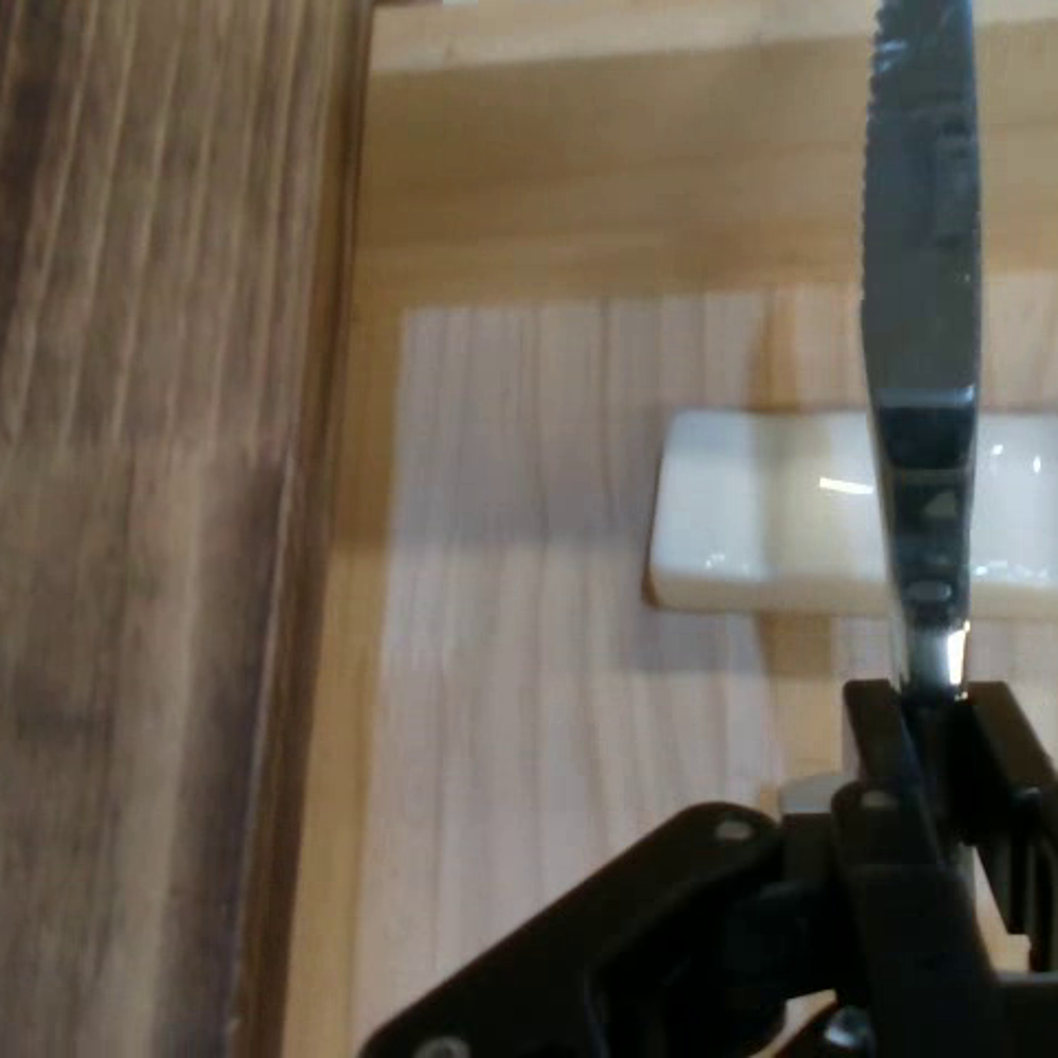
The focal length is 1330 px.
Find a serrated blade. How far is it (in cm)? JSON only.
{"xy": [922, 285], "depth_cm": 13.1}
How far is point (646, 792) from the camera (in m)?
0.287
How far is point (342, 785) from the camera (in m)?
0.295
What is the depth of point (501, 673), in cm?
30.0
